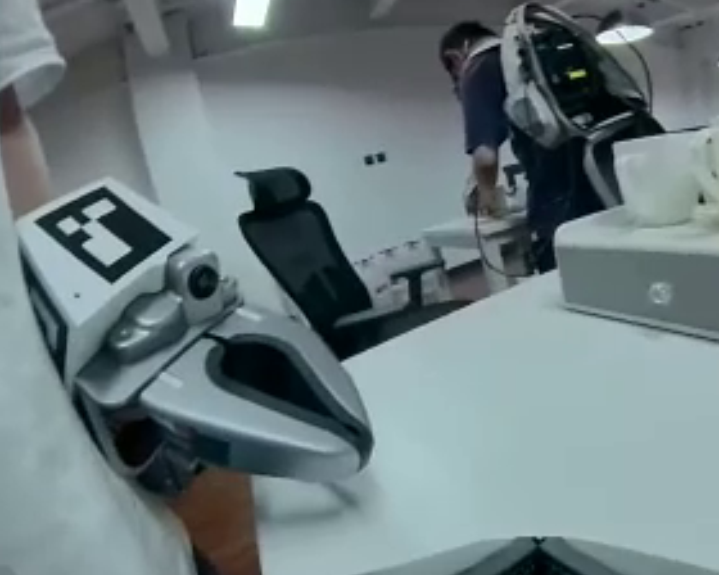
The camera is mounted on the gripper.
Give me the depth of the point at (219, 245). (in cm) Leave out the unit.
357.7

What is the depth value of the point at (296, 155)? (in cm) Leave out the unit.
373.0

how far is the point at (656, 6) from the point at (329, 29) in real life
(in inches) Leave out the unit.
151.8

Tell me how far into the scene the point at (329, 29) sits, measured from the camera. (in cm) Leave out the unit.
369.4

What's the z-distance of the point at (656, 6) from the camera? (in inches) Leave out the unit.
134.5

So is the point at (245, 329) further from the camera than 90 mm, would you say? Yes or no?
yes

